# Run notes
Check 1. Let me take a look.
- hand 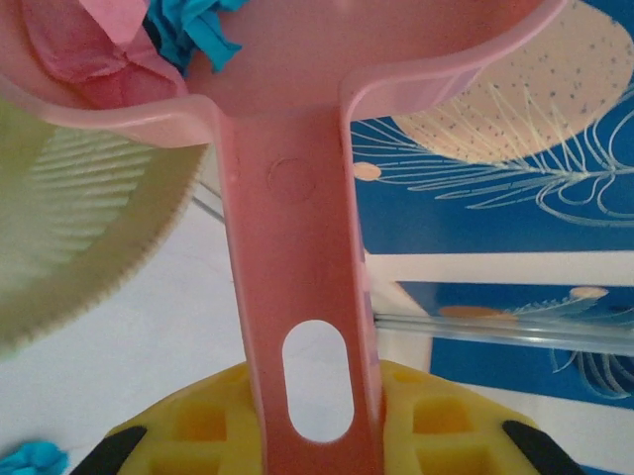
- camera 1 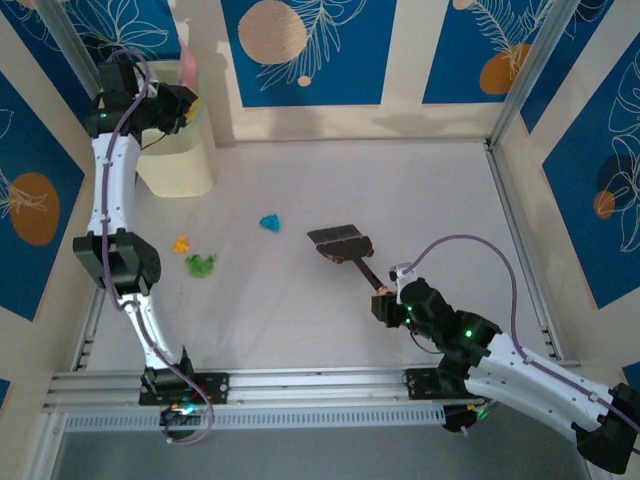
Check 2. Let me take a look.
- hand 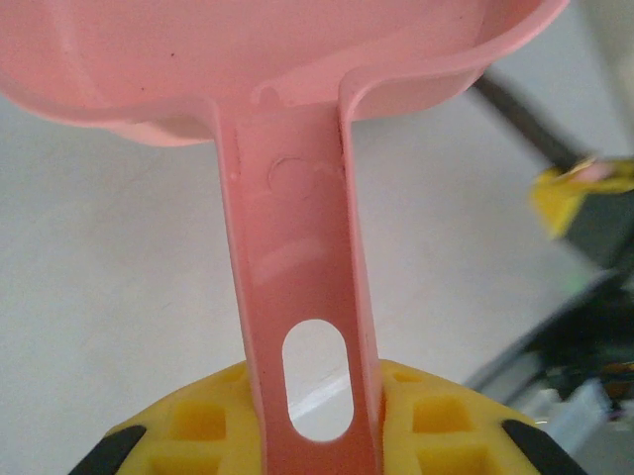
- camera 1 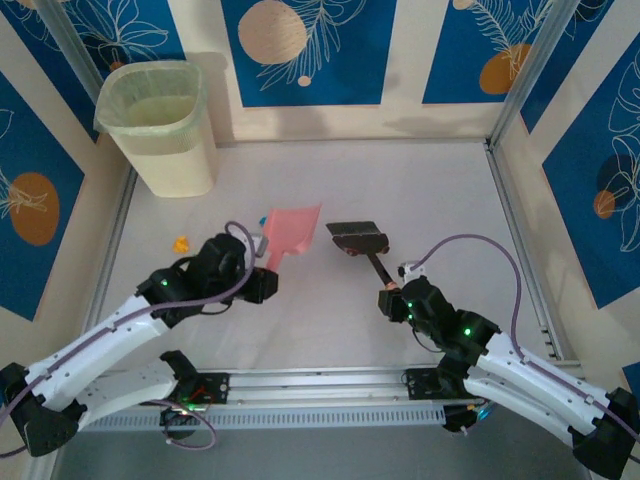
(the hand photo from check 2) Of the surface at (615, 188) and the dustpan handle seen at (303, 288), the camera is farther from the surface at (615, 188).
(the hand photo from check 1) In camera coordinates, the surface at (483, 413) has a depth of 6.4 cm.
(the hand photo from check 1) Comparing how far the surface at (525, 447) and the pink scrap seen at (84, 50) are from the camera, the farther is the pink scrap seen at (84, 50).
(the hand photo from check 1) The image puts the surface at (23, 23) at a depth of 9.8 cm.
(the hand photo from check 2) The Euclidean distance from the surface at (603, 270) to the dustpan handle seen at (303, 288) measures 26.0 cm.
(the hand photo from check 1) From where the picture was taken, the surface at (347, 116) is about 7.3 cm away.
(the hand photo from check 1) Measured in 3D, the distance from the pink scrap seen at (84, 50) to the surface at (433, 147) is 31.8 cm.
